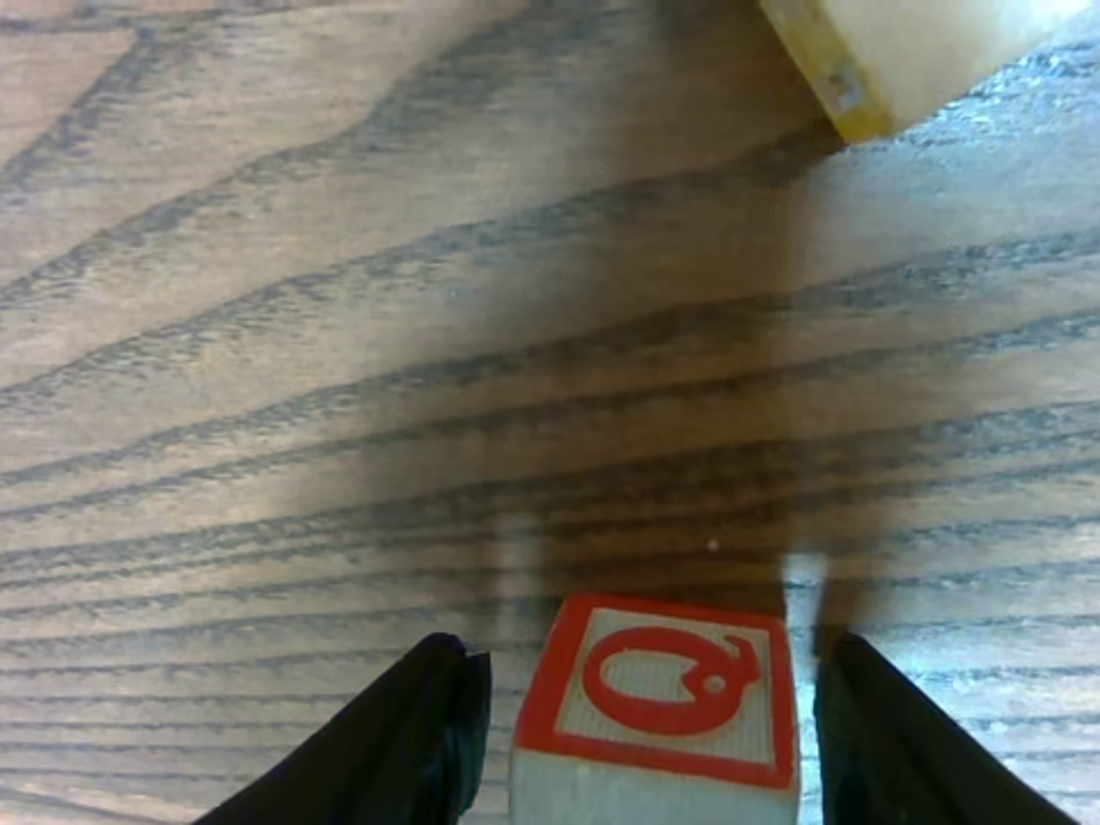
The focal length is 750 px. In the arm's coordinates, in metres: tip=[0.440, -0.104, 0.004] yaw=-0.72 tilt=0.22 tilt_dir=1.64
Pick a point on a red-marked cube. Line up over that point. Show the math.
Red-marked cube: pixel (654, 693)
Going straight down, the gripper lands at: (618, 677)
Gap right in the picture: about 0.005 m
Gap up in the picture: about 0.007 m, after correcting for the viewing angle (in raw pixels, the point is below the landing spot)
Picture right, in the arm's axes = (cos(yaw), sin(yaw)) = (cos(-0.72), sin(-0.72)) = (0.752, -0.659)
Picture up, in the arm's axes = (-sin(yaw), cos(yaw)) = (0.659, 0.752)
Move = gap right * picture right + gap up * picture up = 0.005 * (0.752, -0.659) + 0.007 * (0.659, 0.752) = (0.008, 0.002) m
Target = tip + move = (0.440, -0.104) + (0.008, 0.002) = (0.448, -0.102) m
Length of the move = sqrt(0.008^2 + 0.002^2) = 0.008 m
Lined up to begin with (within 0.02 m)? 0.008 < 0.02, so yes
